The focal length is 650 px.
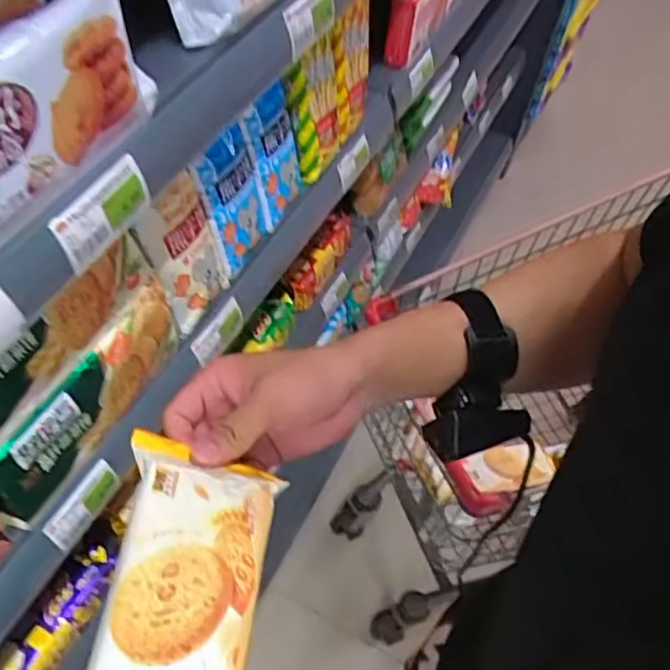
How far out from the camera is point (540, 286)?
1.505 feet

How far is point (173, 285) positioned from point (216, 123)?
163 mm

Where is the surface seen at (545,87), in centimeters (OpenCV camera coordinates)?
(56.7, -67.6, 193.7)

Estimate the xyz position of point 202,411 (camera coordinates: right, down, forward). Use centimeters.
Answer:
(-8.1, 4.7, 38.3)

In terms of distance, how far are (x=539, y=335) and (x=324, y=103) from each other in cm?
40.5

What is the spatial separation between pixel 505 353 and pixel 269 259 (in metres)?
0.35

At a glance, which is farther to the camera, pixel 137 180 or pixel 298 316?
pixel 298 316

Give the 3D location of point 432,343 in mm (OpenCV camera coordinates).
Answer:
(60, 7, 420)

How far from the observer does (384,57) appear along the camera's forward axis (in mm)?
890

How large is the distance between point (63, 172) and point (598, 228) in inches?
34.02

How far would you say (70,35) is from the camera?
14.48 inches

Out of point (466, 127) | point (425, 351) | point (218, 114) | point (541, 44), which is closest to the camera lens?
point (425, 351)

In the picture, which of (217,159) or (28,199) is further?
(217,159)

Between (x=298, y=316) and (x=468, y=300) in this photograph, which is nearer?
(x=468, y=300)

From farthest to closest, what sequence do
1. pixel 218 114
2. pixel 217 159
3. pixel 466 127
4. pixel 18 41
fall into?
pixel 466 127 → pixel 217 159 → pixel 218 114 → pixel 18 41

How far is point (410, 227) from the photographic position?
1.38m

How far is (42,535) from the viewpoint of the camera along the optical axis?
0.50 metres

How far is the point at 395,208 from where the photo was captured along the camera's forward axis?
114.6 cm

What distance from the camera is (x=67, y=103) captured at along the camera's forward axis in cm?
37.1

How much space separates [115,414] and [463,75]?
98.7cm

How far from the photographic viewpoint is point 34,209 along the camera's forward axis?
1.207 ft

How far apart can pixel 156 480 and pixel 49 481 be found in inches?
8.88

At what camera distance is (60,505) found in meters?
0.51
